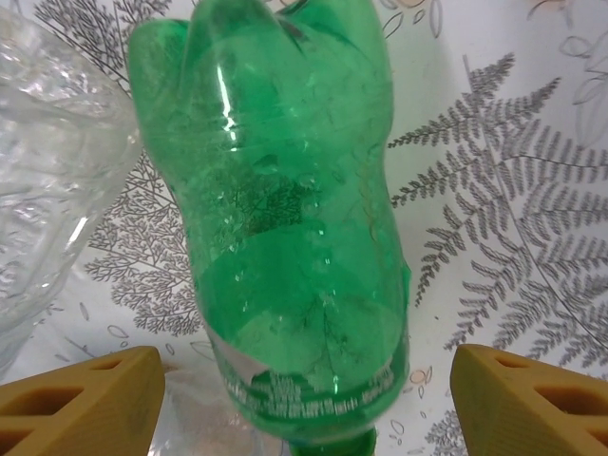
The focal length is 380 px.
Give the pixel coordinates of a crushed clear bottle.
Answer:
(52, 142)

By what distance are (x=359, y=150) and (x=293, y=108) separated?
0.019 m

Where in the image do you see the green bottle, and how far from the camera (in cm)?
(294, 247), 8.4 cm

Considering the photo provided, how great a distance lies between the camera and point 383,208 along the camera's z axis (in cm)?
9.9

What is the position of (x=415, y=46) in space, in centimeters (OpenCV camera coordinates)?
(3.6, -5.9, 12.1)

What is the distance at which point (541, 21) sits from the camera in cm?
12.0

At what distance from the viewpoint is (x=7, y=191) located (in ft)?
0.422

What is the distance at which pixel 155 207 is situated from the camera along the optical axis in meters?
0.135

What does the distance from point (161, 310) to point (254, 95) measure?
11.0cm

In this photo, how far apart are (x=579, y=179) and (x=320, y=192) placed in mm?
116

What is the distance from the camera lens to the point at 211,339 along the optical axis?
10.0 cm

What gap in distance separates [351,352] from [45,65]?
126 mm

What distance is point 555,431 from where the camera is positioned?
57 millimetres

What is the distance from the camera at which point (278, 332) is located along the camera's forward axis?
0.292 ft

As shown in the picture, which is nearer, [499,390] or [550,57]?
[499,390]

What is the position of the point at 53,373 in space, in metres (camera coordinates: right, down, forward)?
(-0.051, 0.030, 0.075)

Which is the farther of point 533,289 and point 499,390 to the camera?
point 533,289

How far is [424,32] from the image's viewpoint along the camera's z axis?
0.119 m

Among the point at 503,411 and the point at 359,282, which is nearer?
the point at 503,411
